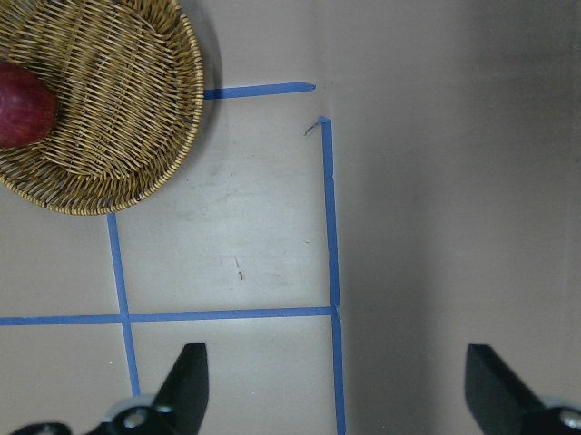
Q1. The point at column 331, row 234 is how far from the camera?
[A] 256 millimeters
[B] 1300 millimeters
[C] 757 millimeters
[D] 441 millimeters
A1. D

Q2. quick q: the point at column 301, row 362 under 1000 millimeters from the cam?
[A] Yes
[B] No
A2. A

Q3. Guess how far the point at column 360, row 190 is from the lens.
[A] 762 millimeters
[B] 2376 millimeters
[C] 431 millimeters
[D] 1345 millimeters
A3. C

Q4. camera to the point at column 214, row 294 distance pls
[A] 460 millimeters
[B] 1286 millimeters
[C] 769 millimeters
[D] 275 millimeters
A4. A

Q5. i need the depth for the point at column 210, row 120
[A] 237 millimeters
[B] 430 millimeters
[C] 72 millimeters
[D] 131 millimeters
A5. B

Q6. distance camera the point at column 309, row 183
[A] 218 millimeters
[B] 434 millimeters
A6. B

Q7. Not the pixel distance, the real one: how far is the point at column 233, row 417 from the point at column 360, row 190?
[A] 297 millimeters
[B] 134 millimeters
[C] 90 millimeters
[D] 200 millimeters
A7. A

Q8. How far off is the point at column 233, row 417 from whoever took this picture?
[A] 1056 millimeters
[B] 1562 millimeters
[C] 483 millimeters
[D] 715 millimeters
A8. C

